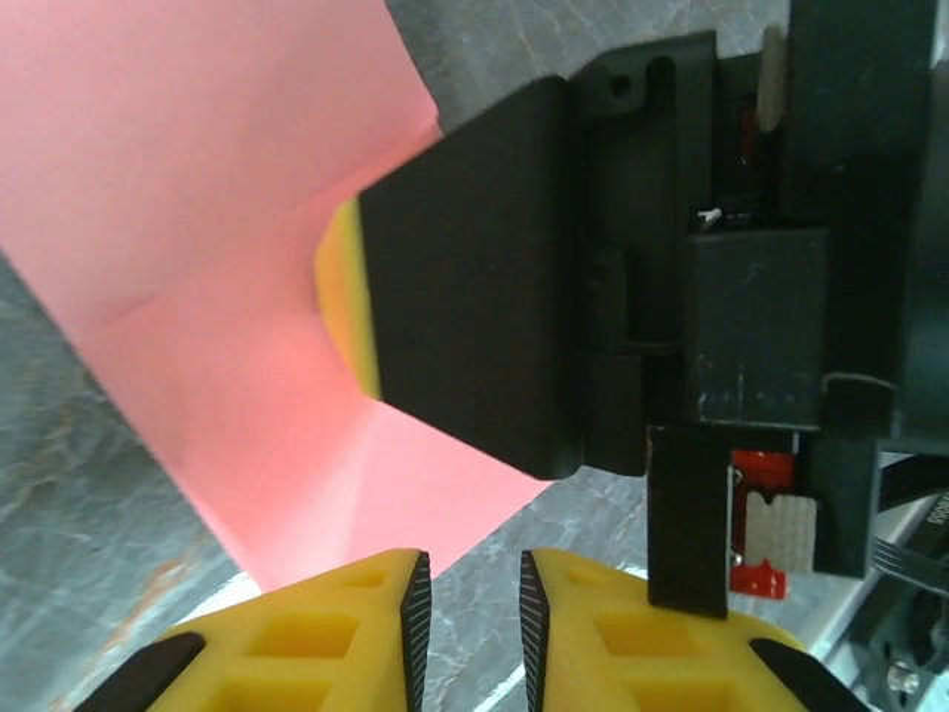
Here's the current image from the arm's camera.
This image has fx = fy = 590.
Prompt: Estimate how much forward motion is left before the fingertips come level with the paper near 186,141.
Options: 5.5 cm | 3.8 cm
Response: 5.5 cm

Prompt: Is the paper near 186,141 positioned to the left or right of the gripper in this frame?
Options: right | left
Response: left

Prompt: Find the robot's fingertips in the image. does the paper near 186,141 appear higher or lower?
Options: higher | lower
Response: higher

